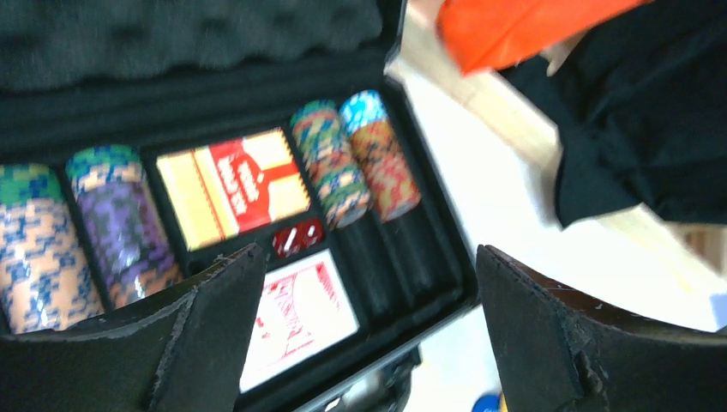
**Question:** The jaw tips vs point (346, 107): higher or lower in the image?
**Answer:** Lower

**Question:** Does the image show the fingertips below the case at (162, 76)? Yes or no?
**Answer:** Yes

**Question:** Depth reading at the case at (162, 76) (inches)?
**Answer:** 9.5 inches

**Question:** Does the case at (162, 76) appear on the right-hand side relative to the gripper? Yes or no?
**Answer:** No

